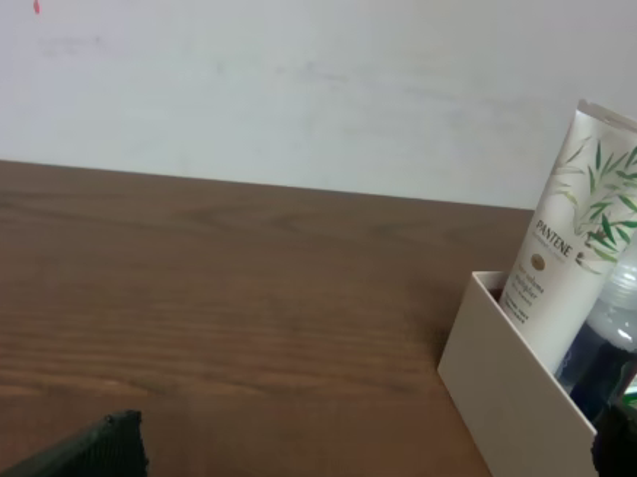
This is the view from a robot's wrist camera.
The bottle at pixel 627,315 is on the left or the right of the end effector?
right
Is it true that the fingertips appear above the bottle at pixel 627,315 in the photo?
no
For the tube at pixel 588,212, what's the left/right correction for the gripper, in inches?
4.6 inches to the right
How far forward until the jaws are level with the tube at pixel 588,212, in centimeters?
about 15.9 centimeters
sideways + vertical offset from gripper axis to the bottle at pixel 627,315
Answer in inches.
6.2 inches to the right, 3.1 inches down
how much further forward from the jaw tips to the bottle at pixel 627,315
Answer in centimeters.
about 16.6 centimeters
